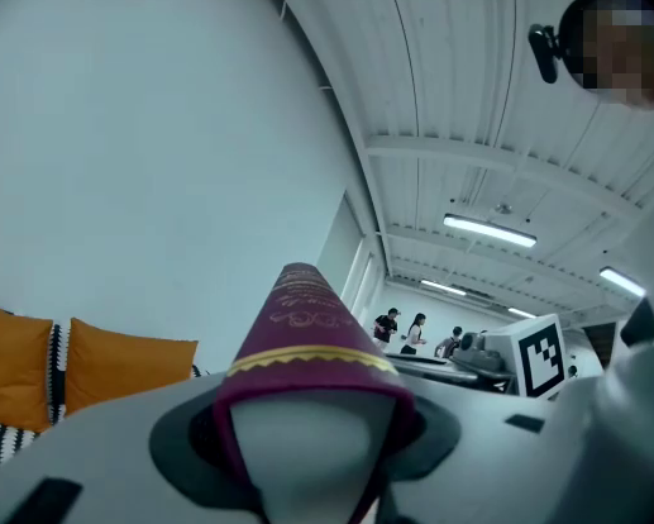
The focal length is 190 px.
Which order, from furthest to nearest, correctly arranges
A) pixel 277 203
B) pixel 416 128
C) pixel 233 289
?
pixel 416 128 → pixel 277 203 → pixel 233 289

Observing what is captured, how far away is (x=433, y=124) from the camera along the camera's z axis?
1.455m

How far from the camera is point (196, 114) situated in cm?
62.8

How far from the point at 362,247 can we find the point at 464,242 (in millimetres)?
1815

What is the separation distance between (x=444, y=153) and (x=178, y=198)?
202.8 cm

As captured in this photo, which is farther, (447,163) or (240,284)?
(447,163)

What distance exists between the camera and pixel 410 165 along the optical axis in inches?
80.56

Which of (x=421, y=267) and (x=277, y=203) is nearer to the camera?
(x=277, y=203)

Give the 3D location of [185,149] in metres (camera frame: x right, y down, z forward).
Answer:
(-0.605, -0.509, 0.641)

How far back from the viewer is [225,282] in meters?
0.998

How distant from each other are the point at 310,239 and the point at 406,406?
1670 millimetres

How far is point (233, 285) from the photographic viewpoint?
3.456 feet

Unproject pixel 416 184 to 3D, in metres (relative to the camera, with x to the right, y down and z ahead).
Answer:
(1.159, -0.999, 2.288)

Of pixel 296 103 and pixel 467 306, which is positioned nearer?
pixel 296 103

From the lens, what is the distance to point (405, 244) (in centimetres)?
406.3

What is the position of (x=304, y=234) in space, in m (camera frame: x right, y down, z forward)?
(-0.192, -0.234, 1.606)

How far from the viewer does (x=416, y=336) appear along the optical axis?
3553mm

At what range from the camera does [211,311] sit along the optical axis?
0.941m

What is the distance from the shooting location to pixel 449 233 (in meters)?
2.996

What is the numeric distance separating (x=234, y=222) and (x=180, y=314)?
574mm

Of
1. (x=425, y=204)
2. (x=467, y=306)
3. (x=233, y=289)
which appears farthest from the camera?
(x=467, y=306)

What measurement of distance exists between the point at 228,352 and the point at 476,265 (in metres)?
4.540

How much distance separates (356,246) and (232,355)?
2700 millimetres
